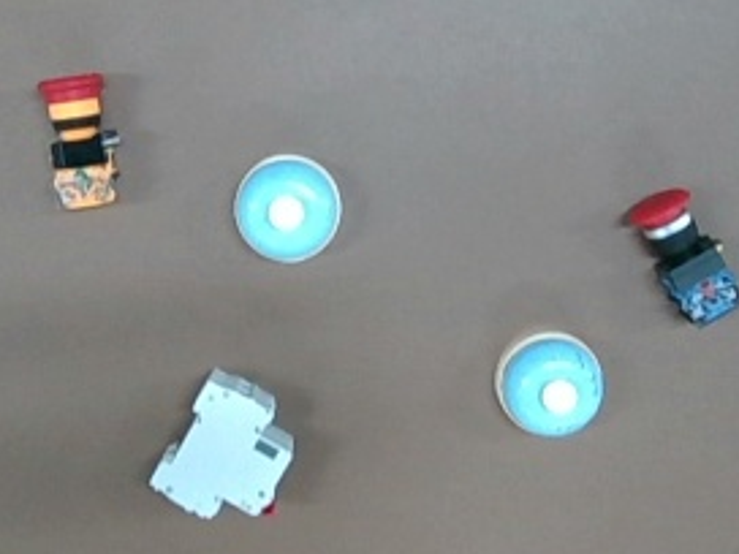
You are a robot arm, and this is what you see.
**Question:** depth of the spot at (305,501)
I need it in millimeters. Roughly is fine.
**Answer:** Around 670mm.

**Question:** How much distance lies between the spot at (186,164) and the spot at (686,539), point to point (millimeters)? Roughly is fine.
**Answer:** Around 394mm.

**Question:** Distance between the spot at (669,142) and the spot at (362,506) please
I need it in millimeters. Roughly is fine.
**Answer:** Around 295mm.

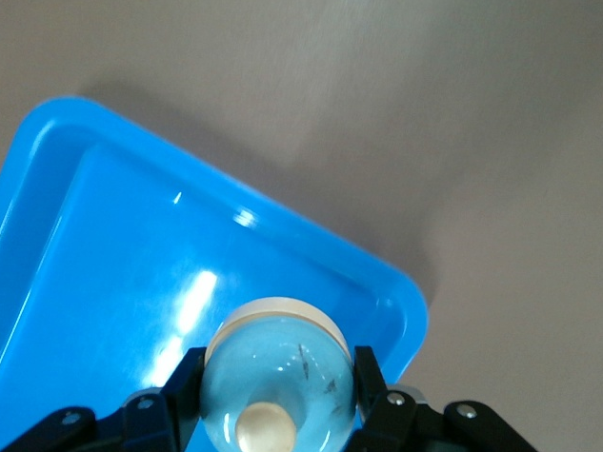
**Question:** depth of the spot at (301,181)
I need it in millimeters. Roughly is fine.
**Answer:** Around 238mm.

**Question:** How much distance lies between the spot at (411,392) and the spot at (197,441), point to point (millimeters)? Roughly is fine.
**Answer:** Around 213mm.

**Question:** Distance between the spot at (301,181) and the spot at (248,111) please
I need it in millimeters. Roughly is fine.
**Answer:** Around 55mm.

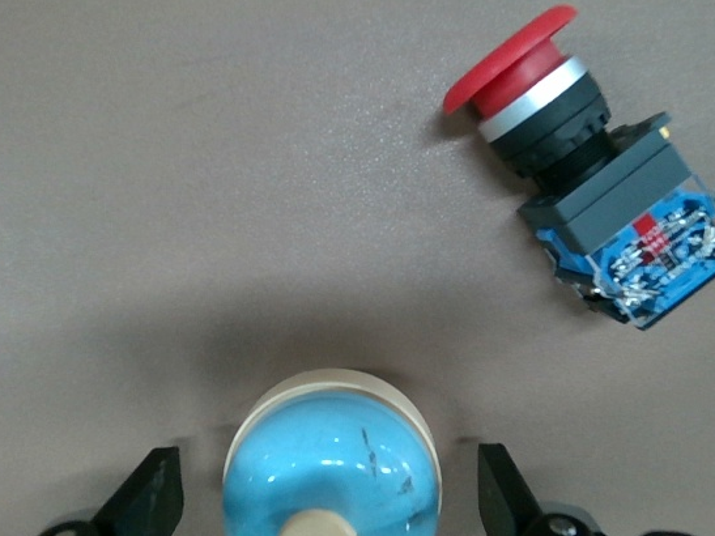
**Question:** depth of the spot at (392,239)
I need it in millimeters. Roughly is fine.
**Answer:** Around 151mm.

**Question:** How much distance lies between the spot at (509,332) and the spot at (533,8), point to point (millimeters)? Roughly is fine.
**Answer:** Around 95mm.

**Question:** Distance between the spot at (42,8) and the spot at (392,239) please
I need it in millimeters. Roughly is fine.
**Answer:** Around 123mm.

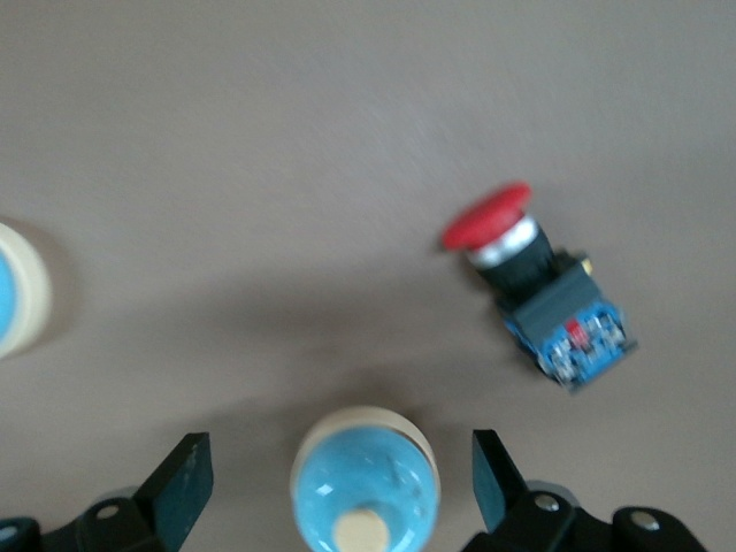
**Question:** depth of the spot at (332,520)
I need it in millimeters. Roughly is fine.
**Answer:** Around 167mm.

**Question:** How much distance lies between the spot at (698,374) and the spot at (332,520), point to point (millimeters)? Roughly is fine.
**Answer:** Around 170mm.

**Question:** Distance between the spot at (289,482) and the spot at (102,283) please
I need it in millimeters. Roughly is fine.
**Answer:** Around 121mm.

